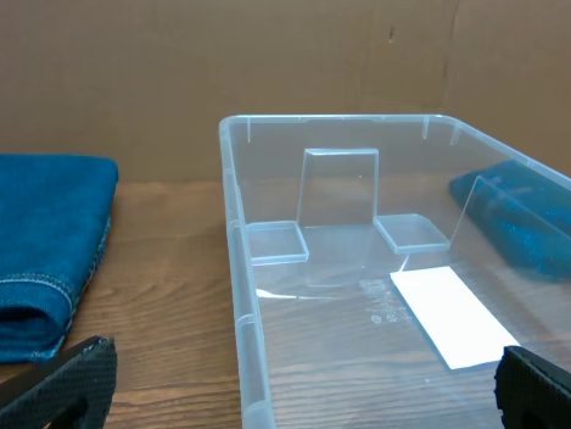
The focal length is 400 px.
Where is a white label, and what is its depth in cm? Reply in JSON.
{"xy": [469, 336], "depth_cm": 34.0}
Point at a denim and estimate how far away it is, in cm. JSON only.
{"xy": [12, 211], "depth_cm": 38.3}
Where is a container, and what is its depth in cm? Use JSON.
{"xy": [371, 196], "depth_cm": 48.7}
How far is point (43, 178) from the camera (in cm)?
43.2
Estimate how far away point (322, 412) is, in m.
0.272
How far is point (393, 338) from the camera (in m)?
0.336
